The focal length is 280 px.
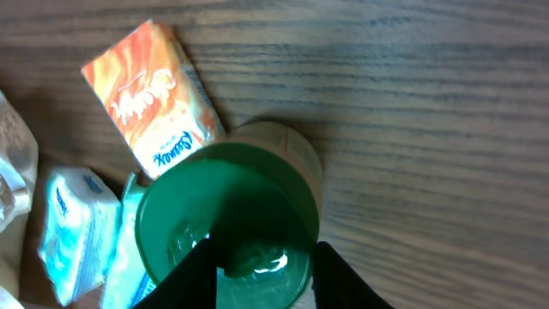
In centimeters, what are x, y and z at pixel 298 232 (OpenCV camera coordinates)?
(0.8, 2.4, 8.5)

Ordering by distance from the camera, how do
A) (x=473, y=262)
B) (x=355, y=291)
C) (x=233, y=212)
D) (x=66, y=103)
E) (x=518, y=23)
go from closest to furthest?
(x=355, y=291) → (x=233, y=212) → (x=518, y=23) → (x=473, y=262) → (x=66, y=103)

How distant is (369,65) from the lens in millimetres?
151

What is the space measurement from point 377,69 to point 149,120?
0.416 ft

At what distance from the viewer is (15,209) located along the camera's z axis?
0.168 metres

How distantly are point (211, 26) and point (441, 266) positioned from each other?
0.660 feet

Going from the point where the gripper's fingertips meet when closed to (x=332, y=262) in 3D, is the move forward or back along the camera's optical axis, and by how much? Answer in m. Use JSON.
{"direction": "back", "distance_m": 0.018}

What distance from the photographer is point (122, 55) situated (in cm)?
14.6

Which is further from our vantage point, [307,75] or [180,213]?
[307,75]

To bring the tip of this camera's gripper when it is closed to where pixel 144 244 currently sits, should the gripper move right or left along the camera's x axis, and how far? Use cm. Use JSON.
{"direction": "left", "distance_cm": 4.2}

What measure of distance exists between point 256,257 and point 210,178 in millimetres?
29

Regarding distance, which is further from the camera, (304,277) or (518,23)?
(518,23)

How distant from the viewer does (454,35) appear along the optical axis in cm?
14.0

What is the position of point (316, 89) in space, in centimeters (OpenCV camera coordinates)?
(2.5, -3.6, 15.9)

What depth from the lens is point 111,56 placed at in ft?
0.485

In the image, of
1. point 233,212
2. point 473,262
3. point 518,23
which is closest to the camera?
point 233,212

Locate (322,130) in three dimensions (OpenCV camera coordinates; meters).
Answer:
(0.030, -0.013, 0.164)

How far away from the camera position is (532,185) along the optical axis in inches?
5.92

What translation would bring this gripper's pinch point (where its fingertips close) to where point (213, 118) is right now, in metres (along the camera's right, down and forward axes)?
(-0.032, -0.054, 0.058)

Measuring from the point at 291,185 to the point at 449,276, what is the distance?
148 mm

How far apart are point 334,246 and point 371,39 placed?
126mm

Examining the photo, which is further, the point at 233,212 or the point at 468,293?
the point at 468,293

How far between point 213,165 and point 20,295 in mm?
290

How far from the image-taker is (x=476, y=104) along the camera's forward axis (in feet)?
0.479

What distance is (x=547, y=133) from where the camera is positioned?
0.470 ft

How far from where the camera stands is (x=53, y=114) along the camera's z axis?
0.640 ft

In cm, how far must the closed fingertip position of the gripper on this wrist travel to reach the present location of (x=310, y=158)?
6.6
